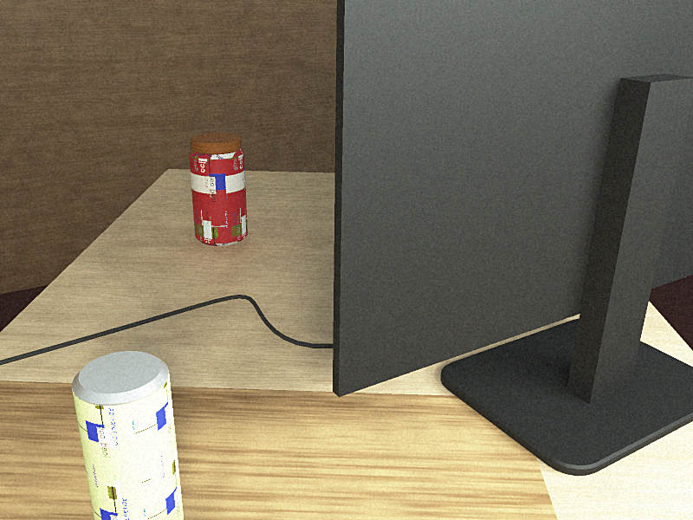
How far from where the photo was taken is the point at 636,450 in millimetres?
529

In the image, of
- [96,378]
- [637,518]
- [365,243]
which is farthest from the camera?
[637,518]

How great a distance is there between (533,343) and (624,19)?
0.32m

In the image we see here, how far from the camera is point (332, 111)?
3.40 m

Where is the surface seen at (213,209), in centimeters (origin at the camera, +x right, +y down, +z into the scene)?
(-17.8, -6.8, 89.3)

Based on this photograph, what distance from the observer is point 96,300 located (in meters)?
0.76

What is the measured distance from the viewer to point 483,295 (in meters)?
0.49

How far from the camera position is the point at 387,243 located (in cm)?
42.4

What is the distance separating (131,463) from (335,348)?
141 millimetres

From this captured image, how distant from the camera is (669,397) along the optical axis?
1.923 ft

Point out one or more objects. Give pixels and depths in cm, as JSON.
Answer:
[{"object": "jar", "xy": [218, 188], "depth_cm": 88.2}]

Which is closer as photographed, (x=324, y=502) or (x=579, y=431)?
(x=324, y=502)

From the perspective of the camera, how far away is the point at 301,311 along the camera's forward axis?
745 millimetres

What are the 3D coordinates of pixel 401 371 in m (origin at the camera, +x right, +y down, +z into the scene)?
(0.039, 0.079, 0.472)

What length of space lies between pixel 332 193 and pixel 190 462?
2.299ft

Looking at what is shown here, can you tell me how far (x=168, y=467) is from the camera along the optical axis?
0.40m

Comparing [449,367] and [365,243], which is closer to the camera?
[365,243]

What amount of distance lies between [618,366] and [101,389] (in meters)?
0.43
